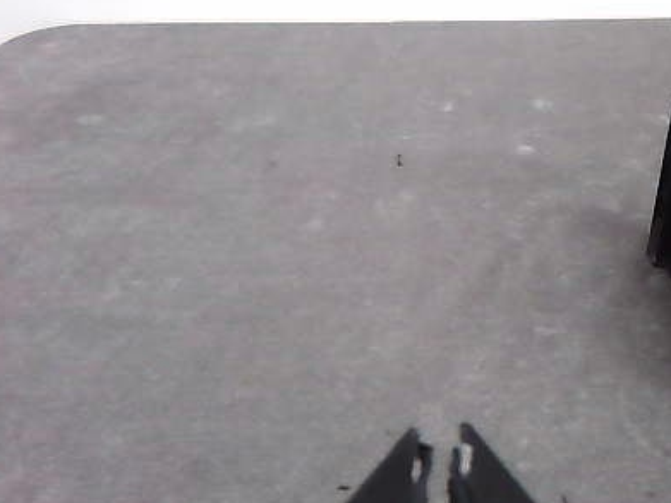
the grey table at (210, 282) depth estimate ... 375 millimeters
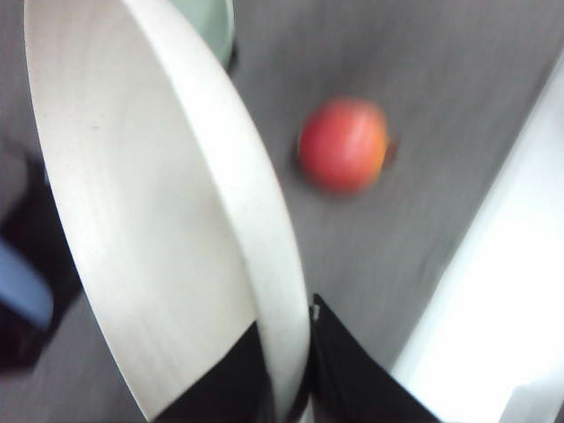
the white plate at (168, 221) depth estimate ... 180 millimeters
